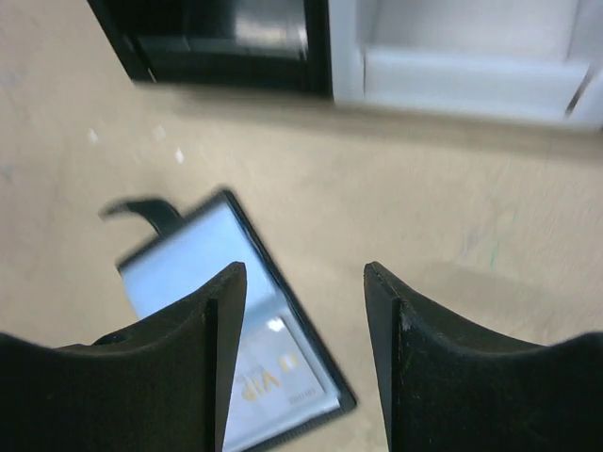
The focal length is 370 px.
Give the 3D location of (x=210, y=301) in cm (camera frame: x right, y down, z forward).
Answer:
(-2.7, 1.9, 10.1)

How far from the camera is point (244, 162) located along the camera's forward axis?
233mm

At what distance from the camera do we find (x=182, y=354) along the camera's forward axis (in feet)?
0.245

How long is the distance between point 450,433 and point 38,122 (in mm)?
327

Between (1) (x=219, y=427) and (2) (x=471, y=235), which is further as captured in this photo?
(2) (x=471, y=235)

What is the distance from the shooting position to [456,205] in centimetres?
20.3

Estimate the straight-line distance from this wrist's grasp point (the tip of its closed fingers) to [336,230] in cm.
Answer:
7.6

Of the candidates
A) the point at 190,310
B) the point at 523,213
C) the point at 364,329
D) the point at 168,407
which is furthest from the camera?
the point at 364,329

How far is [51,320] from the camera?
0.926 ft

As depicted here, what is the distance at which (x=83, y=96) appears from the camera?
0.260 m

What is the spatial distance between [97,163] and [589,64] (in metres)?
0.286

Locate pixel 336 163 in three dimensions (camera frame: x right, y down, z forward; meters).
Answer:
(0.017, -0.040, 0.218)

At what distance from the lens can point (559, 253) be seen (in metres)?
0.192

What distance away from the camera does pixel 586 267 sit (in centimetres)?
18.9

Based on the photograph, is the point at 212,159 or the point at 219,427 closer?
the point at 219,427

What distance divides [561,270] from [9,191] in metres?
0.379

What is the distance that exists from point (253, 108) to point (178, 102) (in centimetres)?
5.4

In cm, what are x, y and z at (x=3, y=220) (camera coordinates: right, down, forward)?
(-23.9, -0.8, 28.7)

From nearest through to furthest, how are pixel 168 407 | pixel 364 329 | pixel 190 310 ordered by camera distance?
pixel 168 407
pixel 190 310
pixel 364 329

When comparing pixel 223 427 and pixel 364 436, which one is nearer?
pixel 223 427

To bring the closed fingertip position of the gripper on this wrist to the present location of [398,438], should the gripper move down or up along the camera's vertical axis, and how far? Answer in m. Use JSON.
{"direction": "down", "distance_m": 0.039}

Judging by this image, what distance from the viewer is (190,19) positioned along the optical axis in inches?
8.98

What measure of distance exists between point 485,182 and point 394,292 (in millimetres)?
124

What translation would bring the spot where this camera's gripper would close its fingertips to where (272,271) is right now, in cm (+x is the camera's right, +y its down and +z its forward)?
(-2.0, 0.9, 7.7)

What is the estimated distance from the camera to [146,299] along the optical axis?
0.815 feet

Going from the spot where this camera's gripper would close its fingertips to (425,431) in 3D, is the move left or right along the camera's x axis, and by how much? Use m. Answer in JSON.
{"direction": "right", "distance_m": 0.026}

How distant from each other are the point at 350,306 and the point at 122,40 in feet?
0.632
